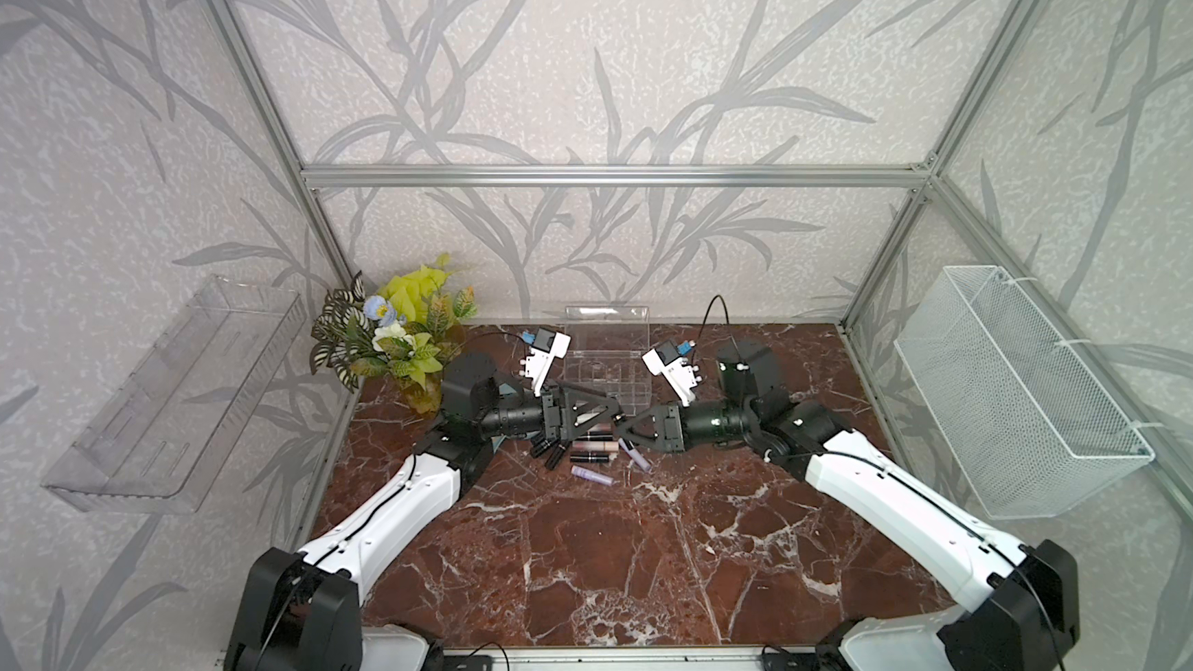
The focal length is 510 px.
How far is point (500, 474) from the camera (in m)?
0.976
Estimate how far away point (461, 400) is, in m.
0.596
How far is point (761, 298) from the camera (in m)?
1.233
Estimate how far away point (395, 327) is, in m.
0.890
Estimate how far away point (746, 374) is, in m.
0.583
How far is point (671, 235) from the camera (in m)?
1.098
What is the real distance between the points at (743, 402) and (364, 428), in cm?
79.5
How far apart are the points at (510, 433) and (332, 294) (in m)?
0.503
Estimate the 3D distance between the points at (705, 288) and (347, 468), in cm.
87.4
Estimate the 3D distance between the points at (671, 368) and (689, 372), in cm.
2.5
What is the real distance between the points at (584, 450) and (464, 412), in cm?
43.2
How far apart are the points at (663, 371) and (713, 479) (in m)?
0.386
